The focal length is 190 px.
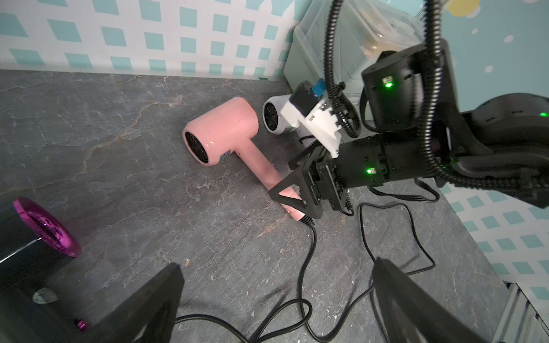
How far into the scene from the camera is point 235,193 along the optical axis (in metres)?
0.331

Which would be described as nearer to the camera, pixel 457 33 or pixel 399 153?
pixel 399 153

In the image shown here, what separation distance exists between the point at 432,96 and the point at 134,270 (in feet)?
1.155

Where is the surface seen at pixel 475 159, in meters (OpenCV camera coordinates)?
(0.173, -0.006, 0.167)

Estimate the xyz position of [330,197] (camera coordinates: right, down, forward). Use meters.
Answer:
(0.067, 0.037, 0.241)

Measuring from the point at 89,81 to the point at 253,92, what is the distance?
29.5 centimetres

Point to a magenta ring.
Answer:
(45, 228)

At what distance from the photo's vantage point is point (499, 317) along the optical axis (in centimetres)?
45.1

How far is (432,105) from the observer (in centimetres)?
15.1

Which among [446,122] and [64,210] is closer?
[446,122]

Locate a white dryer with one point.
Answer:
(276, 118)

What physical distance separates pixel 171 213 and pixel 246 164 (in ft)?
0.436

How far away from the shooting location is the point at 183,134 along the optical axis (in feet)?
0.988

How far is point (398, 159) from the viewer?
0.208m

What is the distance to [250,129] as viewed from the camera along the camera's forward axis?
32.7 centimetres

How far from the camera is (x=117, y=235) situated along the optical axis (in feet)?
0.801

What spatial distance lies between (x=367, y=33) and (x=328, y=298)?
423 mm

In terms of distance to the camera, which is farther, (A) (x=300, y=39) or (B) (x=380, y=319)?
(A) (x=300, y=39)

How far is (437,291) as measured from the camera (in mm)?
412
